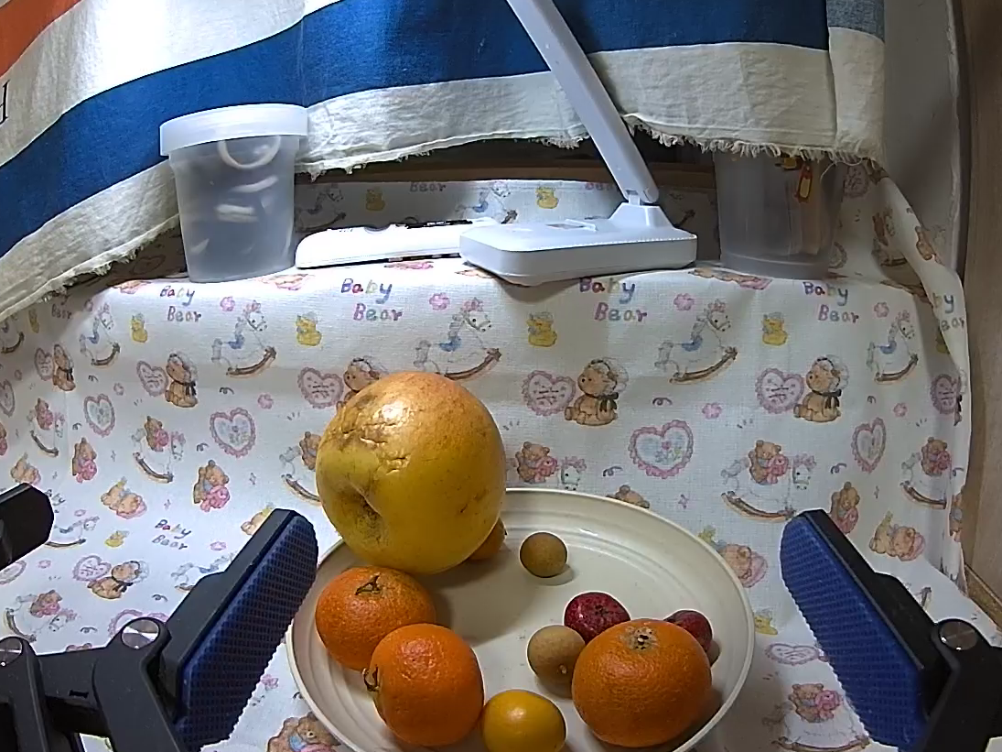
Assuming identical actual sizes, which would cover fewer pixels: the white desk lamp @ <639, 238> or the large yellow fruit @ <410, 462>?
the white desk lamp
Suppose the white desk lamp @ <639, 238> leans over sideways onto the large yellow fruit @ <410, 462>. Which side of the white desk lamp @ <639, 238> should be propped, left or right, camera's view?
left
If this photo were flipped vertically, top to bottom, would the large yellow fruit @ <410, 462> be on the left or right side of the white desk lamp @ <639, 238>?
left
Compared with the large yellow fruit @ <410, 462>, does the white desk lamp @ <639, 238> need the focus ring turned more toward infinity?
yes
